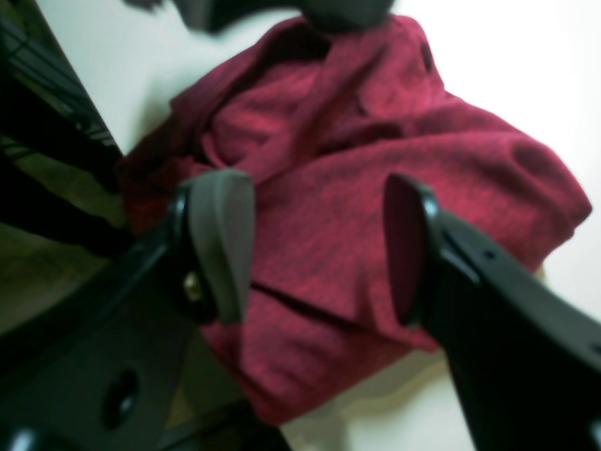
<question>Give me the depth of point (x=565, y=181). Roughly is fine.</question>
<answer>About 17 centimeters.</answer>
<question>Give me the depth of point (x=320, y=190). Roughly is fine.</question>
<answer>About 19 centimeters.</answer>
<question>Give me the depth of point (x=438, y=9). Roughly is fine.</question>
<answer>About 23 centimeters.</answer>
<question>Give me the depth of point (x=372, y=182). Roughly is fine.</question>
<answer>About 19 centimeters.</answer>
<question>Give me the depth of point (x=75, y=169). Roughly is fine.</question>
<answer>About 142 centimeters.</answer>
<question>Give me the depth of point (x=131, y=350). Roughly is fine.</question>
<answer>About 7 centimeters.</answer>
